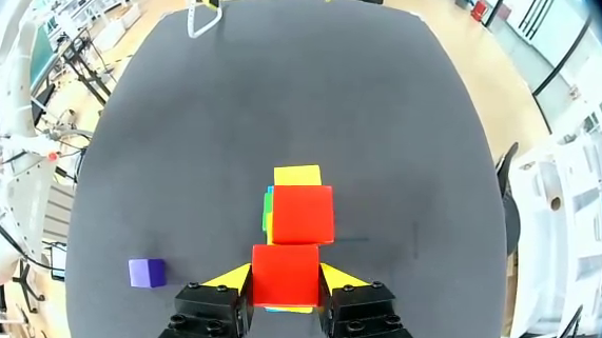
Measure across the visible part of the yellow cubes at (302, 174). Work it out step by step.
Real size ≈ 3.0 cm
Edge pixels: (274, 174), (321, 174)
Size in the image = 321 - 274 = 47 px
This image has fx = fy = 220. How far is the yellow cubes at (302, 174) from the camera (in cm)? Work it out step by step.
Depth = focal length × real size / size in the image = 220 × 3.0 / 47 = 14.0 cm
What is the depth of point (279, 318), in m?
0.19
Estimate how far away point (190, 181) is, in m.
0.24
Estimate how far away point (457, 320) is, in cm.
18.2
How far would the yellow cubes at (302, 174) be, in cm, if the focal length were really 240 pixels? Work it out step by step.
Depth = focal length × real size / size in the image = 240 × 3.0 / 47 = 15.3 cm
